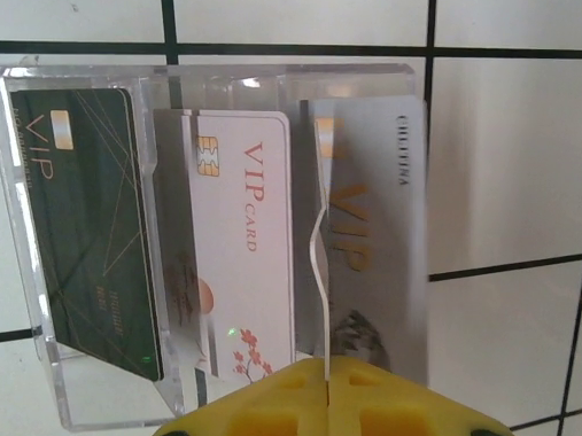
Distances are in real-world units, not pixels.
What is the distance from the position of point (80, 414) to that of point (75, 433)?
1.1 centimetres

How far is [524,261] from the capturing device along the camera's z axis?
0.22 m

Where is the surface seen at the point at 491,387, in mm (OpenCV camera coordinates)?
(107, 90, 235)

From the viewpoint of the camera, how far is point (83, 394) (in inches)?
7.01

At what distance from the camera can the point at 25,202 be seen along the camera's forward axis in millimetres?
159

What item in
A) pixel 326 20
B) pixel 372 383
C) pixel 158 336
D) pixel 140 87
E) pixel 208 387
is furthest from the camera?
pixel 208 387

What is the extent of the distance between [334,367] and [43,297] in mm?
128

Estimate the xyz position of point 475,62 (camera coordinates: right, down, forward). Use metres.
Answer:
(0.078, -0.065, 0.185)

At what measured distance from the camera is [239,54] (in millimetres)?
163

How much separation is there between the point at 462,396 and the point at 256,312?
0.15 metres

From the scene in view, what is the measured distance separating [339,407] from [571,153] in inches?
7.81

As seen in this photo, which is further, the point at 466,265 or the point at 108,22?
the point at 466,265

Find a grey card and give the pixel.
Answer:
(375,233)

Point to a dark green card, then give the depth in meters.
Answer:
(87, 222), 0.135 meters

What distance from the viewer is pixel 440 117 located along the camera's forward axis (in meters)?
0.19

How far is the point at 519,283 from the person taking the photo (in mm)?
222

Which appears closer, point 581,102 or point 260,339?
point 260,339

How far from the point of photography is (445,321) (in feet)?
0.71

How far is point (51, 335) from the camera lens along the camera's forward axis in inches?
6.64
